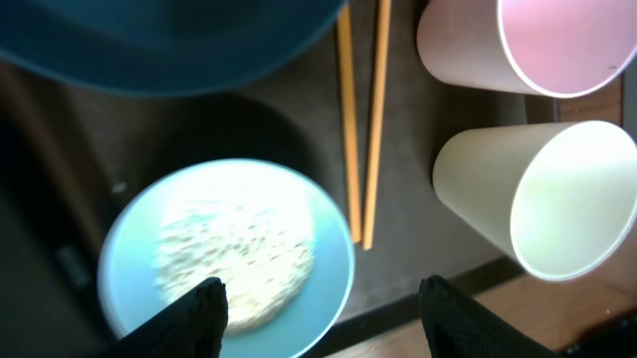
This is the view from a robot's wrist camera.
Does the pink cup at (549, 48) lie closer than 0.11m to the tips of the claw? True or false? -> false
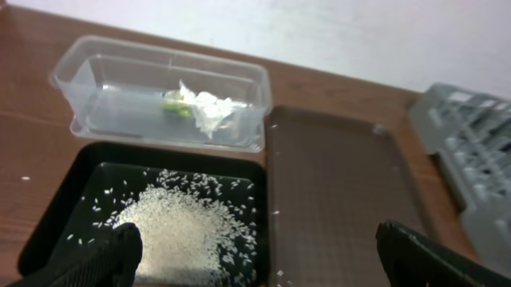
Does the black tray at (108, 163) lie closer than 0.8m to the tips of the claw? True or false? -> true
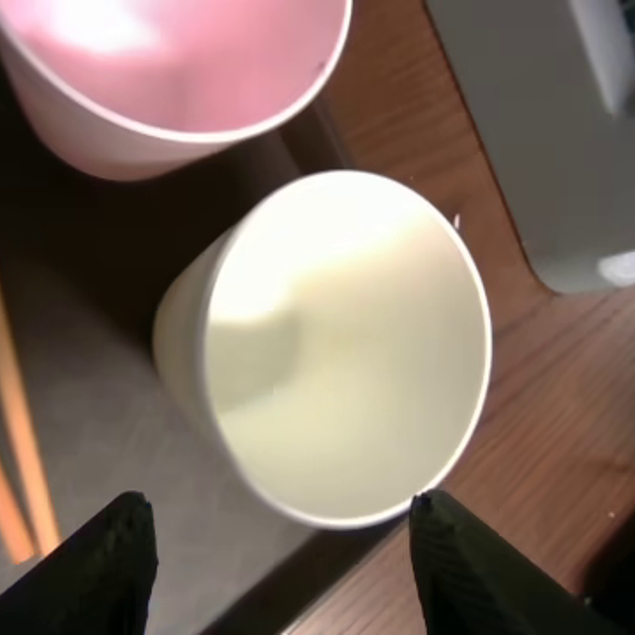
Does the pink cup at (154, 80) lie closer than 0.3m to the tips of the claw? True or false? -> true
